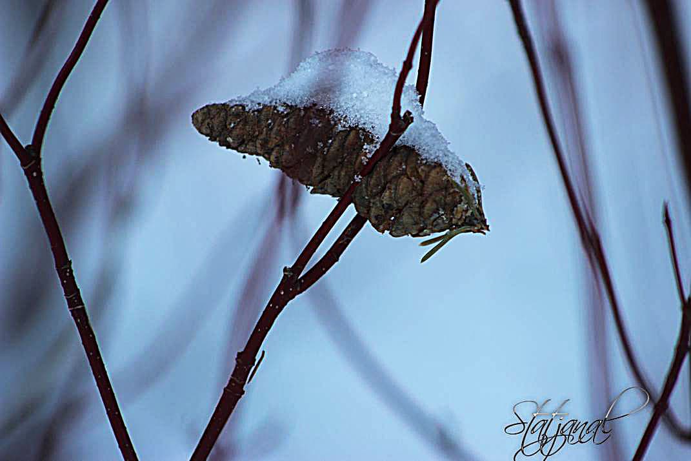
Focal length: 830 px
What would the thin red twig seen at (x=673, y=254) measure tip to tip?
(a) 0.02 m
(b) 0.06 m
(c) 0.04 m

(c) 0.04 m

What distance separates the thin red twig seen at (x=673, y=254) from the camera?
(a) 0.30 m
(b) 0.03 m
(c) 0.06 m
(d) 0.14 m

(a) 0.30 m

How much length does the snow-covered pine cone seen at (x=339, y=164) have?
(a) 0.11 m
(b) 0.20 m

(a) 0.11 m

